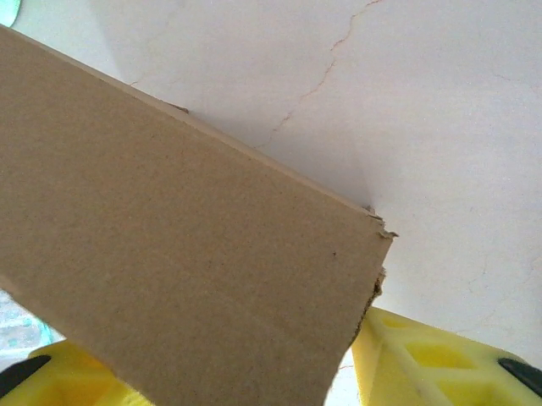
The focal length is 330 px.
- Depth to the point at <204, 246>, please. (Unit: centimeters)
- About 6.5 cm.
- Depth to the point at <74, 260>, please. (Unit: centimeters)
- About 6.2 cm.
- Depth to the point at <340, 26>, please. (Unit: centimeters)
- About 21.0 cm.
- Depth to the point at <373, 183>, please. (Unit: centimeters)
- About 21.5 cm.
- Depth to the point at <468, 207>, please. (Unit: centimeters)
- About 20.1 cm.
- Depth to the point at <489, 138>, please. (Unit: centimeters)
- About 19.4 cm.
